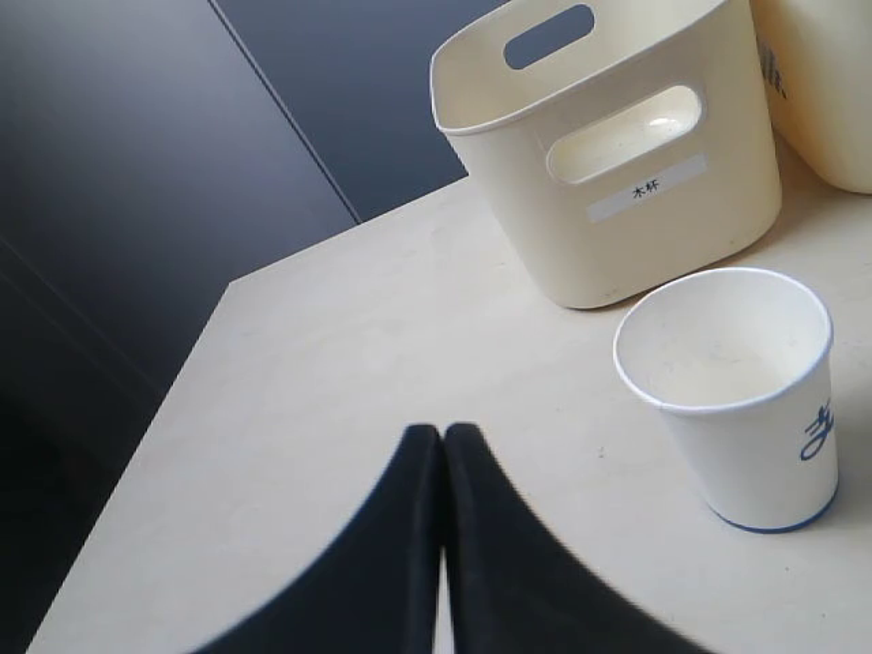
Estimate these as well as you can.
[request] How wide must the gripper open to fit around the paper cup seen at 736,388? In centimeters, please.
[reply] 6.9
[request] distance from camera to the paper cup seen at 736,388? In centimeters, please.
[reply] 30.1
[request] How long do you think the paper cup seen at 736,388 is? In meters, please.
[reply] 0.109
